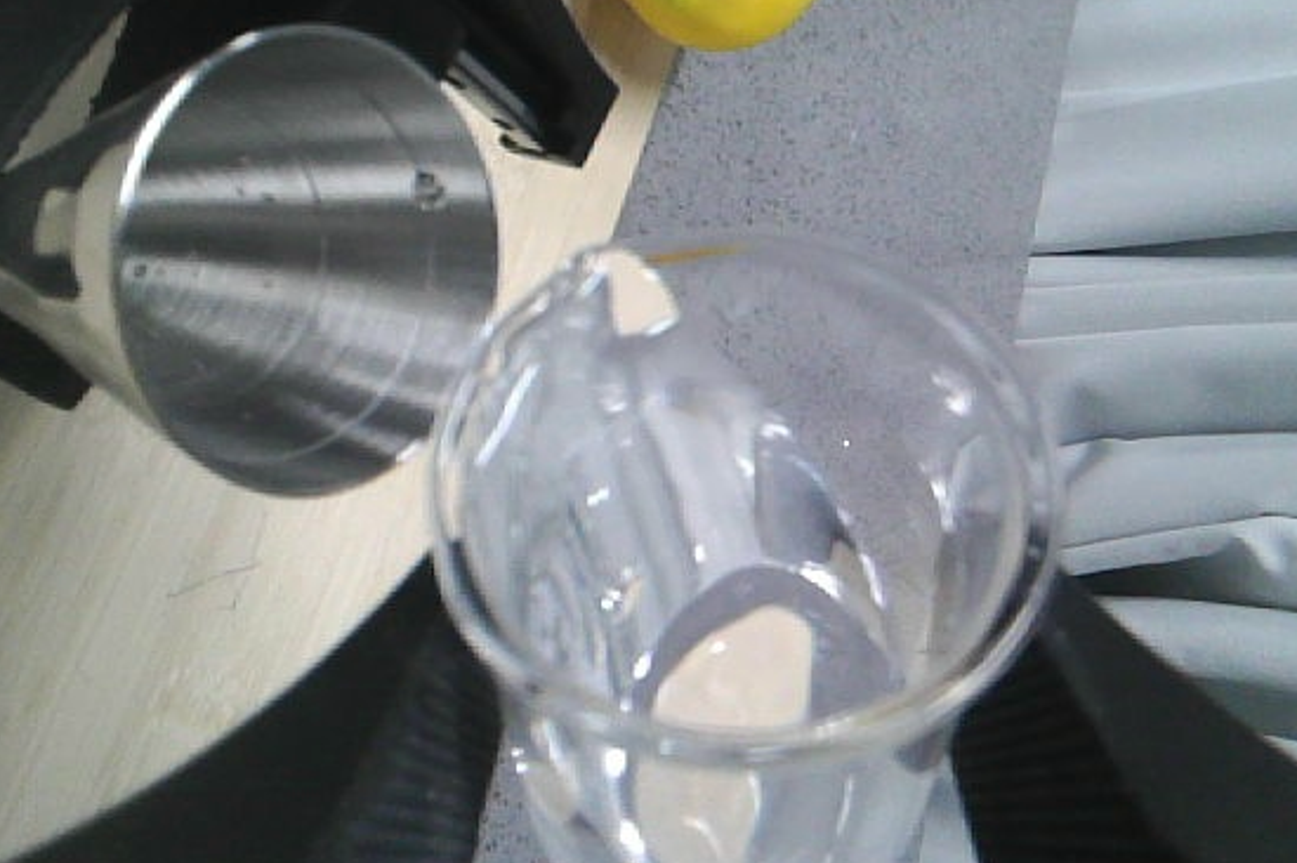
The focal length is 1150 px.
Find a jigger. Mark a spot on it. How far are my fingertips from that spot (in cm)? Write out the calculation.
Where the fingertips would meet: pixel (751, 600), depth ≈ 11.7 cm
Jigger: pixel (260, 246), depth ≈ 12.6 cm
Ahead = object depth − fingertip depth = 12.6 − 11.7 = 0.9 cm
Right of the fingertips ≈ -5.3 cm
Down from the fingertips ≈ -3.6 cm
Total distance = √(ahead² + right² + down²) = √(0.9² + (-5.3)² + (-3.6)²) = 6.5 cm
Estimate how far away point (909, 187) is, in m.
0.527
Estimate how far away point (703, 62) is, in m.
0.403
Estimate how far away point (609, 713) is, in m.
0.086
